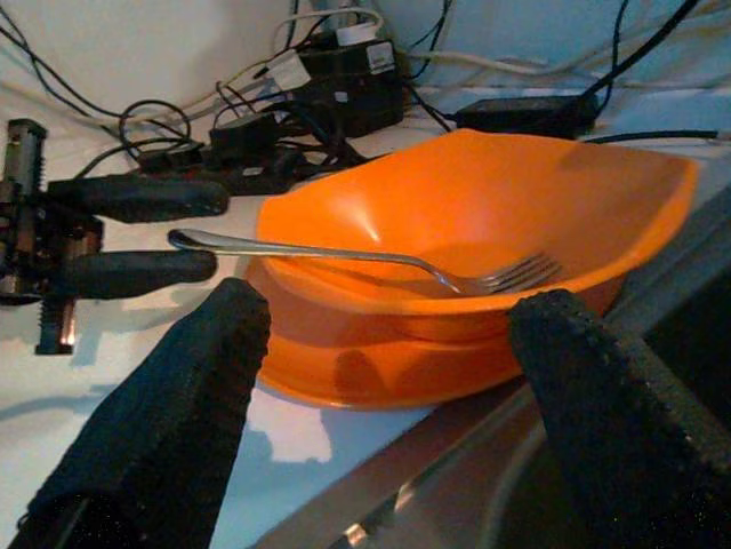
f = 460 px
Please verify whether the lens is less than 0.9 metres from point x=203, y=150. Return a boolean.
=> true
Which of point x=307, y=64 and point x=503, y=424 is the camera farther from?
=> point x=307, y=64
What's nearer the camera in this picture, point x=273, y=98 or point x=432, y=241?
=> point x=432, y=241
